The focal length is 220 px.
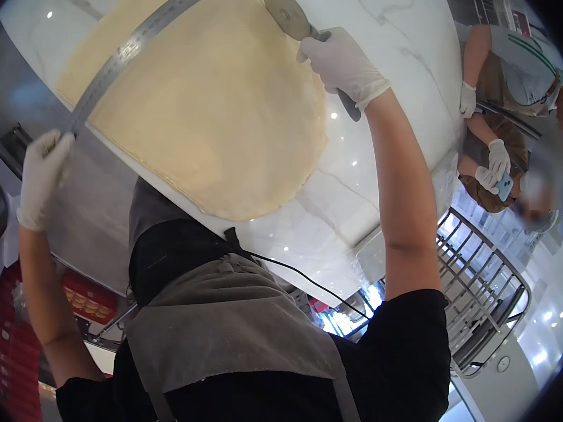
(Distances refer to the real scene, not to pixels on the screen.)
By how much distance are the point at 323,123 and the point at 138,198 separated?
1.599 feet

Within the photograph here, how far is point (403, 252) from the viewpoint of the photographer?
0.258 metres

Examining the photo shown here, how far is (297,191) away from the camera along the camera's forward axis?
1.406 ft

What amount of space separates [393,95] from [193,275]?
1.259 ft

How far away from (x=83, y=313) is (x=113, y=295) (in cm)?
41.4

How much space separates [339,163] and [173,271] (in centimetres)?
38.8

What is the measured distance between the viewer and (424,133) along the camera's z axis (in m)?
0.510

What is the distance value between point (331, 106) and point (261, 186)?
19.7 cm

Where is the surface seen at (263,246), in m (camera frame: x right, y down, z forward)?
(-0.042, 0.082, 0.494)

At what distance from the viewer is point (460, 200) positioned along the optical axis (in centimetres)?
175.6

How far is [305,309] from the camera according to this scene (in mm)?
2277

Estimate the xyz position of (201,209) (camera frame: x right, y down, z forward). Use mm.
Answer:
(-141, -2, 365)

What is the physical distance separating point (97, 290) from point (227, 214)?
1752 mm

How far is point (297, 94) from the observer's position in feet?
1.022

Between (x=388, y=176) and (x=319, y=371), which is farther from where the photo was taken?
(x=388, y=176)

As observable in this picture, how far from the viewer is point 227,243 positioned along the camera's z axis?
16.33 inches

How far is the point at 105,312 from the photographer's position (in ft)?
4.291

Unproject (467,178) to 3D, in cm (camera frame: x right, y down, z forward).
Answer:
(85.4, -13.9, 70.0)

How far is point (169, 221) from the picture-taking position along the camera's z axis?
42.3cm
